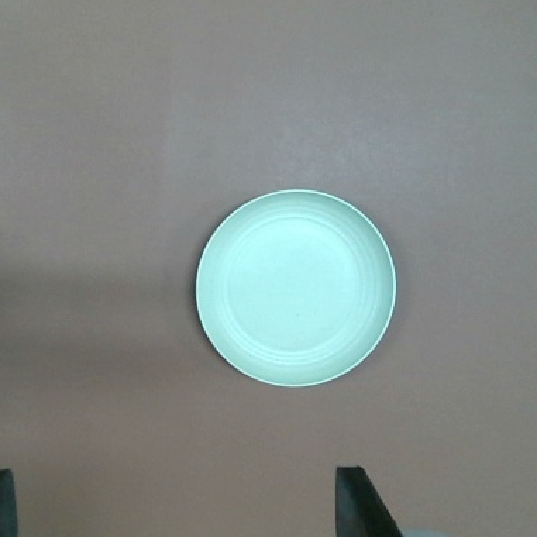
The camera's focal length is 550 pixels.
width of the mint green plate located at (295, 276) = 22.6 cm.
